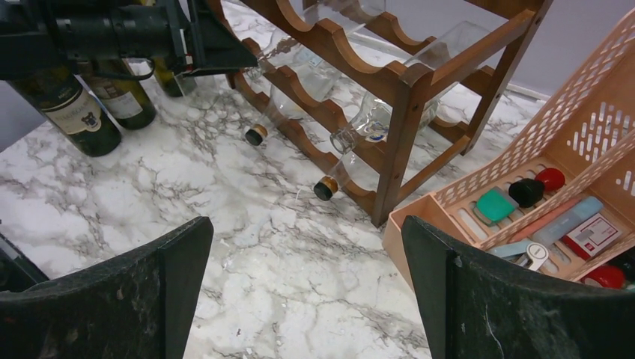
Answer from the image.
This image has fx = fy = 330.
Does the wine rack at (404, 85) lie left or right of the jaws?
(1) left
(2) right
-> 2
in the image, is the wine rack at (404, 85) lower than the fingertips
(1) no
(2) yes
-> 1
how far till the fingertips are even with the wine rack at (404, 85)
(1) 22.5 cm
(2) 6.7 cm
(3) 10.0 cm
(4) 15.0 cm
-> 4
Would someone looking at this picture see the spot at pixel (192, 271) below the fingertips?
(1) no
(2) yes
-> 2
